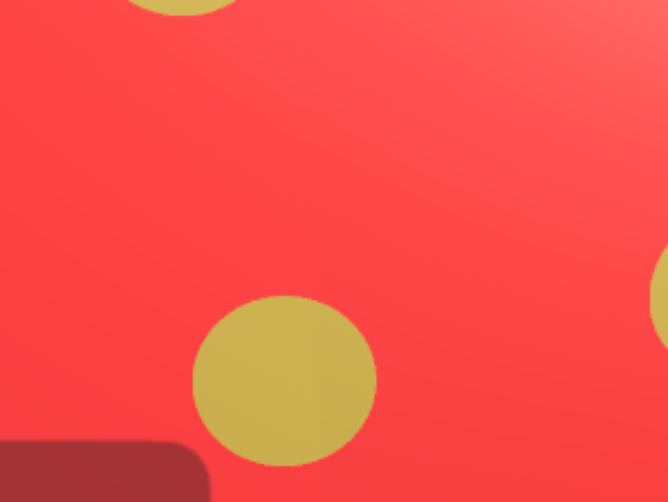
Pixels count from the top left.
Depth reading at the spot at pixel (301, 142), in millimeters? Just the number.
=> 137
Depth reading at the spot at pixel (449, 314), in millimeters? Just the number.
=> 144
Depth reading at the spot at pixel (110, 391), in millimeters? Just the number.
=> 144
